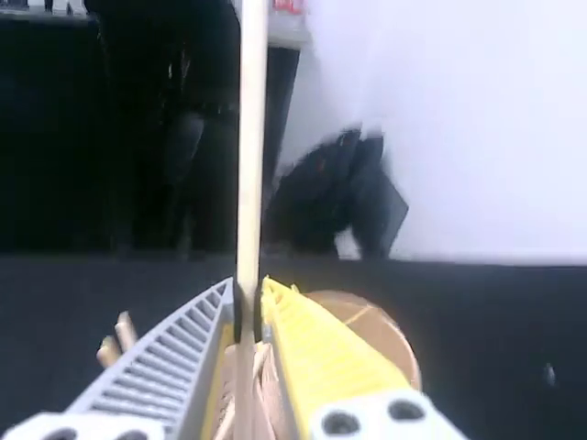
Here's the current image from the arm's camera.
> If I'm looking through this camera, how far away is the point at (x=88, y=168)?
651 mm
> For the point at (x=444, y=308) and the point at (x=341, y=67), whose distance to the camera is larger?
the point at (x=341, y=67)
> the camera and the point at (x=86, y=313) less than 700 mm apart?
yes
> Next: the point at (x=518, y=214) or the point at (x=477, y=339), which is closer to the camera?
the point at (x=477, y=339)
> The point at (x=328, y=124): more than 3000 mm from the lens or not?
no
